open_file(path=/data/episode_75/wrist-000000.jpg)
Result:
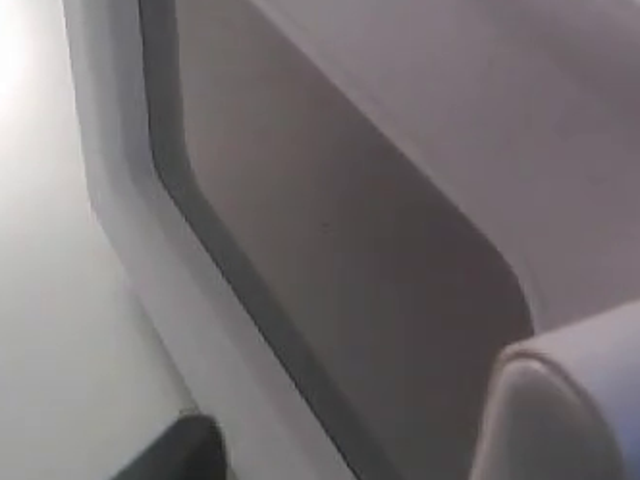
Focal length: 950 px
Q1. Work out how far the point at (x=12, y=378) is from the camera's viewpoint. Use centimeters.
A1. Around 37.9 centimetres.

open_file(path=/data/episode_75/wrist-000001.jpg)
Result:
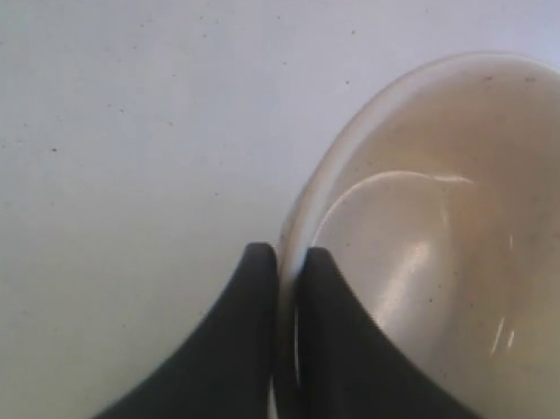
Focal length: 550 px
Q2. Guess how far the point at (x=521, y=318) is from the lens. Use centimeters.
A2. Close to 16.8 centimetres.

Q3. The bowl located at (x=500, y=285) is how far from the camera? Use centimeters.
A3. 17.0 centimetres or so.

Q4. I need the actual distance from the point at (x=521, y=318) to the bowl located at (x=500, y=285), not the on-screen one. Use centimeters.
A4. Roughly 1.1 centimetres.

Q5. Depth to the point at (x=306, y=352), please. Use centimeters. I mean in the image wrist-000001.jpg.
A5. It's about 10.5 centimetres away.

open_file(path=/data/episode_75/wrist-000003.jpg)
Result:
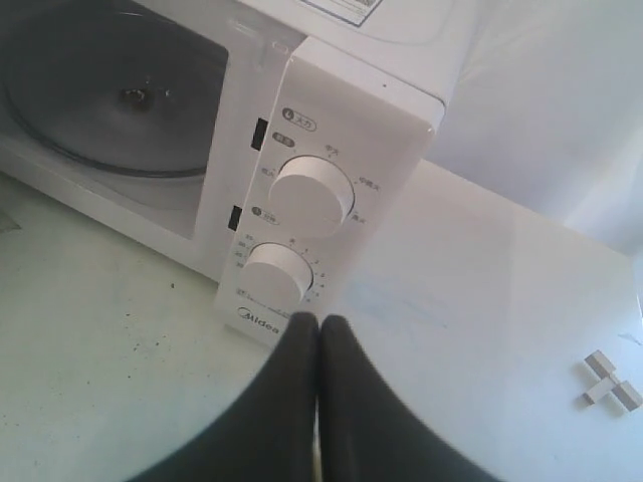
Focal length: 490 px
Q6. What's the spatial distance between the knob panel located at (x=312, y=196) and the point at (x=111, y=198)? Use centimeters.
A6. Around 21.0 centimetres, point to point.

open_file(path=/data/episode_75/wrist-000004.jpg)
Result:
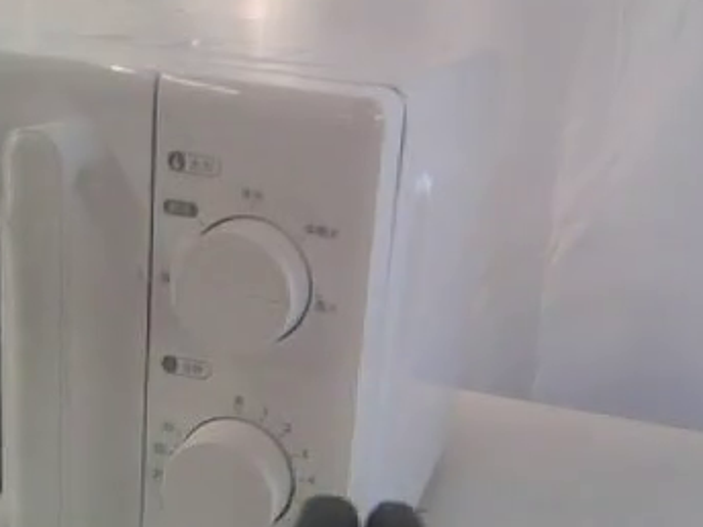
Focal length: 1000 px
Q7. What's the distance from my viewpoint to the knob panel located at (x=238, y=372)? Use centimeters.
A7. About 36.0 centimetres.

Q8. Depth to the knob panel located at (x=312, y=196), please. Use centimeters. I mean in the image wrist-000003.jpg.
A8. Maybe 26.2 centimetres.

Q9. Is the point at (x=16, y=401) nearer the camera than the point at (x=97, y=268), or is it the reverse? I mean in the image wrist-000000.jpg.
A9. The point at (x=16, y=401) is in front.

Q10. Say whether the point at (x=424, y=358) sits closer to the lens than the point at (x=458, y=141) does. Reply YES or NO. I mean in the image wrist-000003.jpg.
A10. YES

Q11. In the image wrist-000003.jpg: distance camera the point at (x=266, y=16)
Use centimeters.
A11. Looks like 24.7 centimetres.

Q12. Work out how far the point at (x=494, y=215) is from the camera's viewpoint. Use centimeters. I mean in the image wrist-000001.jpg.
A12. Around 16.7 centimetres.

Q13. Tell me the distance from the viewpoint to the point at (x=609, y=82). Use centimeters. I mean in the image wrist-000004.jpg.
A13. About 70.5 centimetres.

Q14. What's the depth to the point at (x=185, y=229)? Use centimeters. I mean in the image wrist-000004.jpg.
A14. 35.1 centimetres, roughly.

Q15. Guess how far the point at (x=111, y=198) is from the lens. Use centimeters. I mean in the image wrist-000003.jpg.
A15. Roughly 39.6 centimetres.

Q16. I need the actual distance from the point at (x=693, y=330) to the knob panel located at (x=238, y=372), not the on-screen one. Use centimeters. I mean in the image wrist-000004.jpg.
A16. roughly 47.7 centimetres

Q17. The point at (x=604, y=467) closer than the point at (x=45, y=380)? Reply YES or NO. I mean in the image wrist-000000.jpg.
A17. YES

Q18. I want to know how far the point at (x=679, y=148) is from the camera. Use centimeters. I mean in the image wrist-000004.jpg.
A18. Close to 70.3 centimetres.

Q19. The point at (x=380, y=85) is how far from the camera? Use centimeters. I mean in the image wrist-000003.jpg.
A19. It's 23.7 centimetres away.

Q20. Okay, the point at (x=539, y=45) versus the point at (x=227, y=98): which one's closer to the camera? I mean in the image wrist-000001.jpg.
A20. The point at (x=227, y=98).

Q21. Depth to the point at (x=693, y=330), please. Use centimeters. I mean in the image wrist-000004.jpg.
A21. The camera is 73.7 centimetres from the point at (x=693, y=330).

